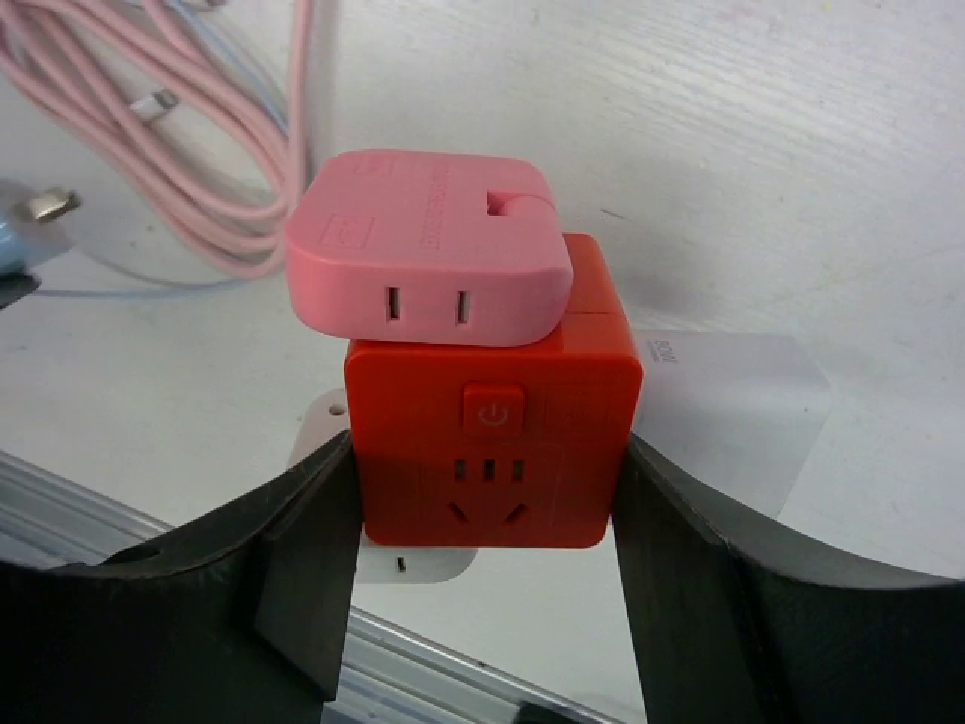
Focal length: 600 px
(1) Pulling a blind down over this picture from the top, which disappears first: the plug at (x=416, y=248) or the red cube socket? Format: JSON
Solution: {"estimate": "the plug"}
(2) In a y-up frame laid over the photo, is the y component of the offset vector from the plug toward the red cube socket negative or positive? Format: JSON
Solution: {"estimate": "negative"}
